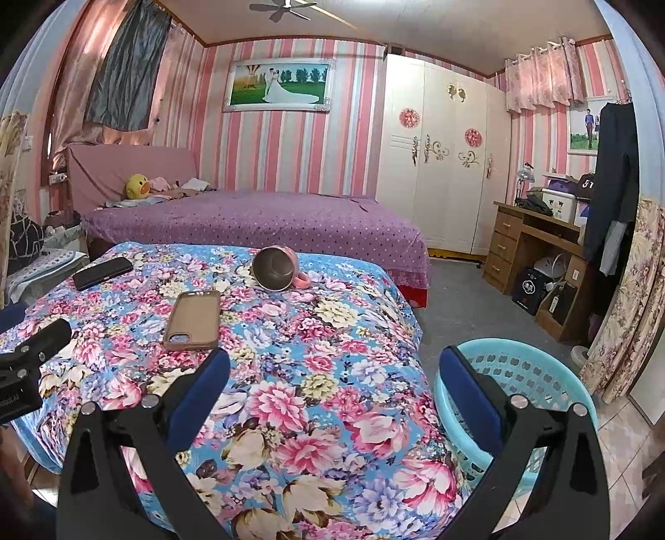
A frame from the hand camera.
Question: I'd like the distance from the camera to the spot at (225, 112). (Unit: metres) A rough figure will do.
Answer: 2.6

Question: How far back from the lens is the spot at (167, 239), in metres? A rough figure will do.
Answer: 1.1

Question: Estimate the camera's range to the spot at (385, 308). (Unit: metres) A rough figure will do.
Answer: 0.4

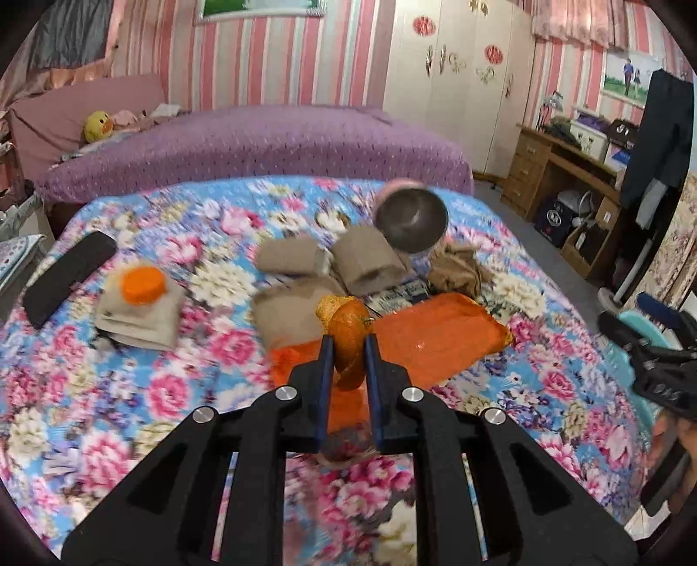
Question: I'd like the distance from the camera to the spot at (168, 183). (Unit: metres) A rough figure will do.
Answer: 0.8

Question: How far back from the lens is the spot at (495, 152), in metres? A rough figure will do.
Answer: 2.3

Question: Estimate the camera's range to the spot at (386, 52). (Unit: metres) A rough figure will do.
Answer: 1.7

